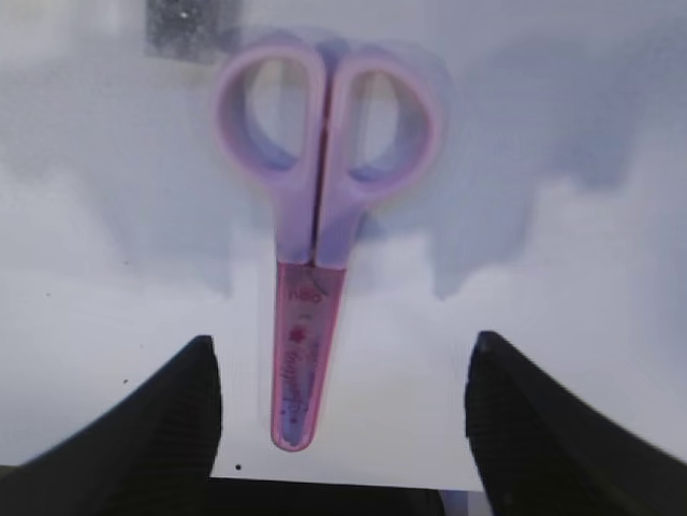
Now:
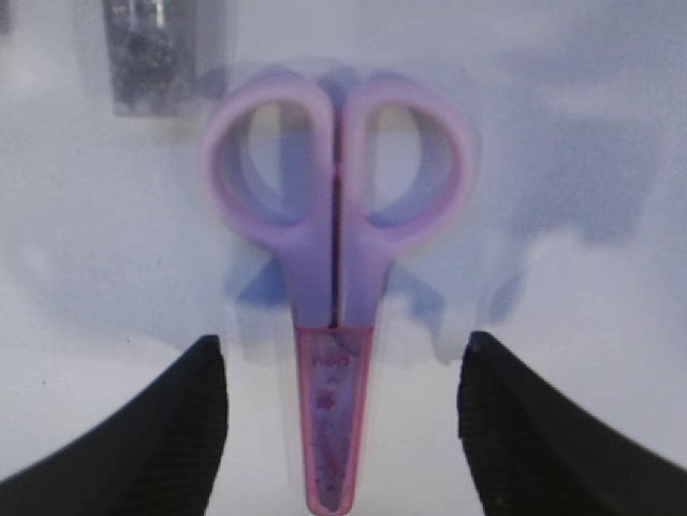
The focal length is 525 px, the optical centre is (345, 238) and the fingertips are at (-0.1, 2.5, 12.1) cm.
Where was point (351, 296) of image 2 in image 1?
[327, 238]
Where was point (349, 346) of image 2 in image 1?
[322, 285]
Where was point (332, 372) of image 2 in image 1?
[305, 307]
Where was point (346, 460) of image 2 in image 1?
[310, 394]
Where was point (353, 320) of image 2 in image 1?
[327, 262]
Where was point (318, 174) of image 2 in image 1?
[308, 127]
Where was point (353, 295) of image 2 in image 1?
[329, 238]
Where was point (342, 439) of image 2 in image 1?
[309, 373]
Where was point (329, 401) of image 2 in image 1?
[299, 335]
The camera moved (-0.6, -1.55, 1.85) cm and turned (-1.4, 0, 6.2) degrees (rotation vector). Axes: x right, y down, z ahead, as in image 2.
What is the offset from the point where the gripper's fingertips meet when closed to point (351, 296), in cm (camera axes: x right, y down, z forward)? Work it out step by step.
Match in image 1: (327, 238)
Lens distortion: small
With the camera's turn undone = (327, 238) rotated by (1.4, 0, -6.2) degrees = (326, 227)
Disparity in y = 227 - 296 = -69 px
Pixels from centre = 227 - 238 = -11 px
Depth = (focal length * move down - pixels from centre * move ahead) / disparity = (525 * (-1.55) - (-11) * 1.85) / (-69) = (-813.75 - (-20.35)) / (-69) = -793.4 / (-69) = 11.5 cm
Right of the camera = (x - centre x) * depth / focal length = (351 - 345) * 11.5 / 525 = 0.1 cm
Down from the camera = (y - centre y) * depth / focal length = (296 - 238) * 11.5 / 525 = 1.3 cm
From the fingertips = (right, down, depth) - fingertips = (0.1, 1.3, 11.5) - (-0.1, 2.5, 12.1) = (0.2, -1.2, -0.6) cm
Would the fingertips close on that exact spot? maybe
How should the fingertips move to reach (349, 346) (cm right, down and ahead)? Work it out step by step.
Match in image 1: (322, 285)
Lens distortion: small
With the camera's turn undone = (322, 285) rotated by (1.4, 0, -6.2) degrees = (327, 274)
Disparity in y = 274 - 346 = -72 px
Pixels from centre = 274 - 238 = 36 px
Depth = (focal length * move down - pixels from centre * move ahead) / disparity = (525 * (-1.55) - 36 * 1.85) / (-72) = (-813.75 - 66.6) / (-72) = -880.35 / (-72) = 12.2 cm
Right of the camera = (x - centre x) * depth / focal length = (349 - 345) * 12.2 / 525 = 0.1 cm
Down from the camera = (y - centre y) * depth / focal length = (346 - 238) * 12.2 / 525 = 2.5 cm
From the fingertips = (right, down, depth) - fingertips = (0.1, 2.5, 12.2) - (-0.1, 2.5, 12.1) = (0.2, 0.0, 0.1) cm
Would the fingertips close on that exact spot? yes
